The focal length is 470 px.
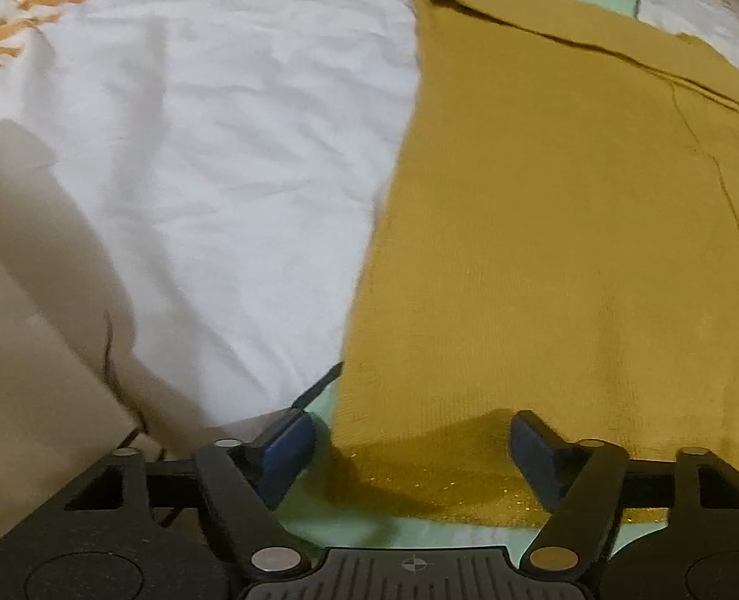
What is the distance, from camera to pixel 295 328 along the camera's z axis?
0.515ft

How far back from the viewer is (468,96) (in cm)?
22.8

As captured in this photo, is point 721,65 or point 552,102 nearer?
point 552,102

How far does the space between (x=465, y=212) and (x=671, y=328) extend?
0.098m

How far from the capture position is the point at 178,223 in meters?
0.170

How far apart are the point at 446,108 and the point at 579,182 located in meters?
0.074

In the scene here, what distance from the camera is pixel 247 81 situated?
224 millimetres

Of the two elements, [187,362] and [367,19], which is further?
[367,19]

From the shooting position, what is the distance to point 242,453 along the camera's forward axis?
0.335 ft

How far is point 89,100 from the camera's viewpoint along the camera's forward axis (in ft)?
0.655

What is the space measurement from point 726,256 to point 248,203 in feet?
0.762

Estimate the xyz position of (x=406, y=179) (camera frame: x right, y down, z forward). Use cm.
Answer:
(1.4, -4.9, 18.7)

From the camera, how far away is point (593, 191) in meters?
0.201

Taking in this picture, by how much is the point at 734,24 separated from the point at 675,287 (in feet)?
2.153

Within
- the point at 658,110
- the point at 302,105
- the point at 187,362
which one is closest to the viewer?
the point at 187,362

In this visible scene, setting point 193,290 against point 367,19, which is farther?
point 367,19

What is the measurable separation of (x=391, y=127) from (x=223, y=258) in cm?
10.2

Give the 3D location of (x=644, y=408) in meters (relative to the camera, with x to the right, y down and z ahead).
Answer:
(0.098, 0.039, 0.146)

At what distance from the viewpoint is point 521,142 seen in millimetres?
212

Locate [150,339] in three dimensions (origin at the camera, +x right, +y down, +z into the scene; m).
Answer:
(-0.073, 0.013, 0.145)

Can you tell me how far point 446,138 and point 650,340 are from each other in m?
0.125

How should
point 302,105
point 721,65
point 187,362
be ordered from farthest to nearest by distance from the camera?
point 721,65, point 302,105, point 187,362

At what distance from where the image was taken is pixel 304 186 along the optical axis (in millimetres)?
187
